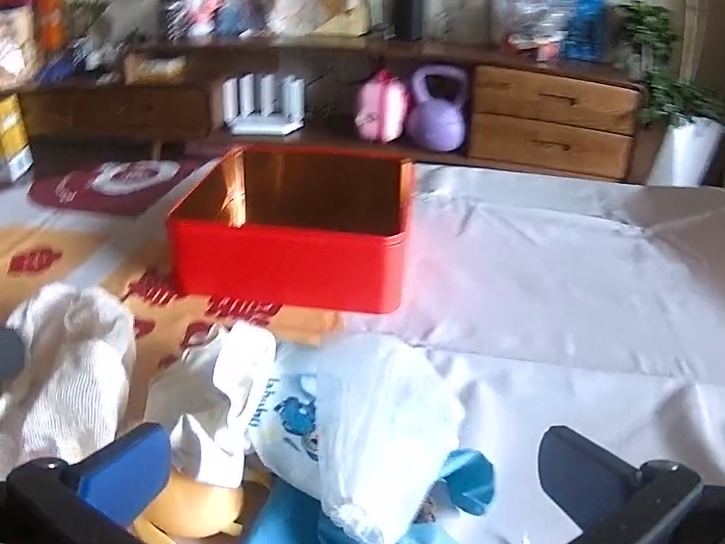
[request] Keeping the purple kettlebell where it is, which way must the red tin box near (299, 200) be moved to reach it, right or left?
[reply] Right
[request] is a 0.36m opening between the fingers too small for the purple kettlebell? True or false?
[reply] False
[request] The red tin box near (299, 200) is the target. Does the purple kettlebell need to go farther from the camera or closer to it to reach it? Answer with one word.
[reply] Closer
